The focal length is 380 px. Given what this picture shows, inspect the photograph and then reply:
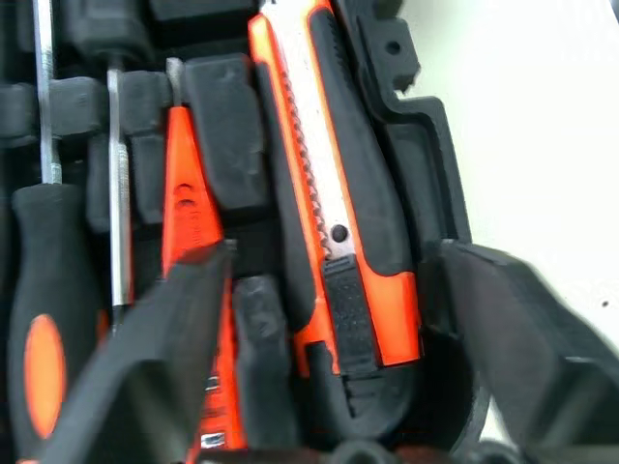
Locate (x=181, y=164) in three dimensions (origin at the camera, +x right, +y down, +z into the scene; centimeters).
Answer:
(-3.8, -2.0, 11.4)

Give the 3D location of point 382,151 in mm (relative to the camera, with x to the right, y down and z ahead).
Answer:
(22, -25, 117)

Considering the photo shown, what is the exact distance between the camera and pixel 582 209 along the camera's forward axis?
5.32 inches

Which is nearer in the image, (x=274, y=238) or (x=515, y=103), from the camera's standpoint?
(x=274, y=238)

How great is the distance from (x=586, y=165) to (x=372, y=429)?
0.121m

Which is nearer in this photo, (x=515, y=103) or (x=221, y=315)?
(x=221, y=315)

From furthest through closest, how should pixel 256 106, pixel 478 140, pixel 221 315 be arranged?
pixel 478 140 > pixel 256 106 > pixel 221 315

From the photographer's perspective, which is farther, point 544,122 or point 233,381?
point 544,122

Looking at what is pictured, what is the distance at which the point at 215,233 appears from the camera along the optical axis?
4.39 inches

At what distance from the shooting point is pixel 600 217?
0.440ft

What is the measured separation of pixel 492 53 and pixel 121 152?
141mm

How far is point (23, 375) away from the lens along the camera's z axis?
0.323ft

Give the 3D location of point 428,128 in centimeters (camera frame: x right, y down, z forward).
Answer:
(3.5, -3.1, 11.2)

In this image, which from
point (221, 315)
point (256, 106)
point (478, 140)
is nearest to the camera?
point (221, 315)

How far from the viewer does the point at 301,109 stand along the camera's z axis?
11.8 cm

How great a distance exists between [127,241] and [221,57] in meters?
0.065

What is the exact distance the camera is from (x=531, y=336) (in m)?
0.068

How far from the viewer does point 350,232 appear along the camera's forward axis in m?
0.106

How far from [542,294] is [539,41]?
0.127 metres

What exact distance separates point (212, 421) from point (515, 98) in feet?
0.498

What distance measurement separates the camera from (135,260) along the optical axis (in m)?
0.116

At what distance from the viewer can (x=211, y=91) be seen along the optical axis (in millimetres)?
118

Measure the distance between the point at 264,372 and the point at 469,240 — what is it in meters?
0.066
